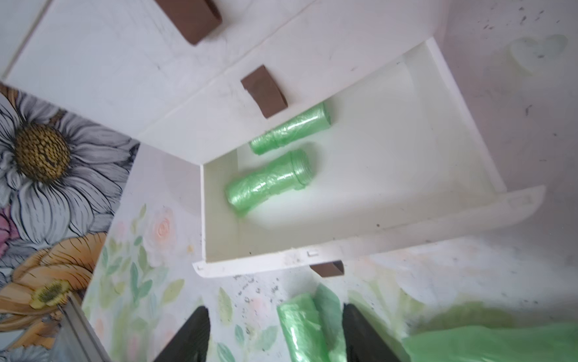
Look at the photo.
Q: What's the as-the-crow-flies distance from the drawer @ x=375, y=241 to point x=247, y=165? No need to be exact.
A: ~194mm
Q: For this image, determine the depth of the drawer @ x=375, y=241. No need to be exact.
A: ~154mm
Q: please estimate depth for point x=247, y=165
No need to be exact.
A: ~298mm
Q: Which object has the greater depth, point x=108, y=284 or point x=39, y=78?
A: point x=108, y=284
Q: Estimate the distance between the camera and point x=148, y=63. No need to be exact.
A: ~130mm
